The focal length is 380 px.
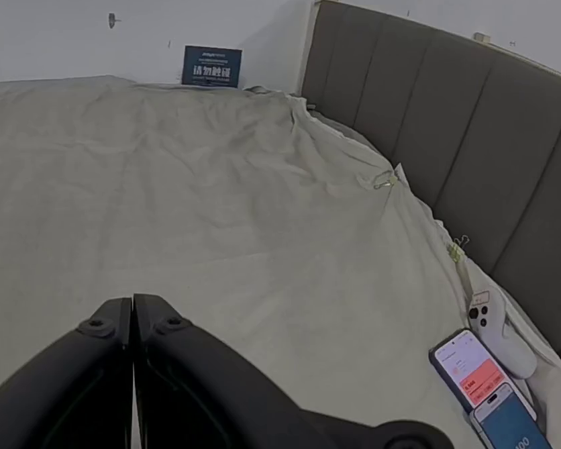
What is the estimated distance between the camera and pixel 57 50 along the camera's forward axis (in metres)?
0.85

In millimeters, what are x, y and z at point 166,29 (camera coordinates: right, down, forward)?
(-302, -550, 945)

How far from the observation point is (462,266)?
1.777ft

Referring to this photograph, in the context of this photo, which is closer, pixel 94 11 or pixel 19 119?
pixel 19 119

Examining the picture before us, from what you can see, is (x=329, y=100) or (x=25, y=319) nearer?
(x=25, y=319)

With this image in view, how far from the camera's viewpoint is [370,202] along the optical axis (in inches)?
25.71

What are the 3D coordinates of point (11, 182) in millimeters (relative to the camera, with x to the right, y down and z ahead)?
(-393, -49, 461)

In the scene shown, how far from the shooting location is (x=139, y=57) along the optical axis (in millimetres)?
963

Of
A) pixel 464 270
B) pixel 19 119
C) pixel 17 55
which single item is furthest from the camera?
pixel 17 55

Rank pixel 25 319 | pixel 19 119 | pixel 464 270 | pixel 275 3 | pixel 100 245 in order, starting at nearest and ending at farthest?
pixel 25 319 → pixel 100 245 → pixel 464 270 → pixel 19 119 → pixel 275 3

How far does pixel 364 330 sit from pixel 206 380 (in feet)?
1.31

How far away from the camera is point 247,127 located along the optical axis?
0.81m

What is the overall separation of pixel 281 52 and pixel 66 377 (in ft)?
3.93

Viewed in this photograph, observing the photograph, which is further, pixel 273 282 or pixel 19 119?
pixel 19 119

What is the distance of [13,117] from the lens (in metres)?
0.62

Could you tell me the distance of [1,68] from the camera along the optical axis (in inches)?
31.73

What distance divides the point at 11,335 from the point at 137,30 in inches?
36.09

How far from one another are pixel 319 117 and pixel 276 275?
0.56 m

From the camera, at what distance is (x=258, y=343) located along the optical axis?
0.40 metres

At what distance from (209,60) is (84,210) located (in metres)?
0.75

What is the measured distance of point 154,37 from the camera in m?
0.94

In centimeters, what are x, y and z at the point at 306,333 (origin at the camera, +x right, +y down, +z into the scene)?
(3.3, 11.9, 42.2)

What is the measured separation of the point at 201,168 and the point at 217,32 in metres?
0.60
